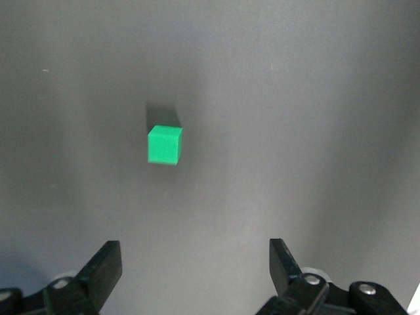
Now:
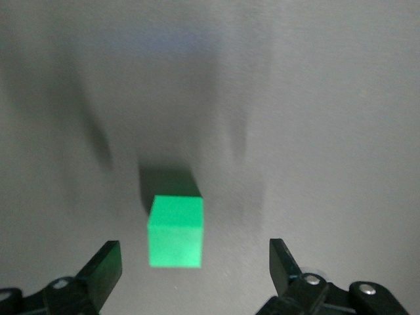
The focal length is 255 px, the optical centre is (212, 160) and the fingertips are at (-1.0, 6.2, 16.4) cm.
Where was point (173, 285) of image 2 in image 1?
[163, 190]
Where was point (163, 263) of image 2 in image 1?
[155, 160]
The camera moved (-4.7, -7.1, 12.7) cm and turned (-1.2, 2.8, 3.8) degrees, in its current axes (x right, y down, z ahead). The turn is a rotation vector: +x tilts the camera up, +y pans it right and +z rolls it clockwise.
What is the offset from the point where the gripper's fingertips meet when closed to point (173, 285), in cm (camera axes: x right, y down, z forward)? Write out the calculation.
Match in image 1: (163, 190)
Lens distortion: small
Corrected for the turn = (163, 190) rotated by (1.2, -2.8, -3.8) degrees = (152, 189)
Parallax in y = 189 - 285 = -96 px
Pixels from centre = 189 - 160 = 29 px
Depth = (focal length * move down - pixels from centre * move ahead) / parallax = (255 * (-7.1) - 29 * 12.7) / (-96) = (-1810.5 - 368.3) / (-96) = -2178.8 / (-96) = 22.7 cm
Right of the camera = (x - centre x) * depth / focal length = (173 - 212) * 22.7 / 255 = -3.5 cm
Down from the camera = (y - centre y) * depth / focal length = (285 - 160) * 22.7 / 255 = 11.1 cm
From the fingertips = (right, down, depth) - fingertips = (-3.5, 11.1, 22.7) - (-1.0, 6.2, 16.4) = (-2.5, 4.9, 6.3) cm
Would closing now pinch that exact spot? no
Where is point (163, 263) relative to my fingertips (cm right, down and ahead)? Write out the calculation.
Match in image 1: (155, 160)
Lens distortion: small
Corrected for the turn = (155, 160) rotated by (1.2, -2.8, -3.8) degrees = (142, 159)
Parallax in y = 159 - 263 = -104 px
Pixels from centre = 159 - 160 = -1 px
Depth = (focal length * move down - pixels from centre * move ahead) / parallax = (255 * (-7.1) - (-1) * 12.7) / (-104) = (-1810.5 - (-12.7)) / (-104) = -1797.8 / (-104) = 17.3 cm
Right of the camera = (x - centre x) * depth / focal length = (163 - 212) * 17.3 / 255 = -3.3 cm
Down from the camera = (y - centre y) * depth / focal length = (263 - 160) * 17.3 / 255 = 7.0 cm
From the fingertips = (right, down, depth) - fingertips = (-3.3, 7.0, 17.3) - (-1.0, 6.2, 16.4) = (-2.3, 0.8, 0.9) cm
Would closing now pinch that exact spot? maybe
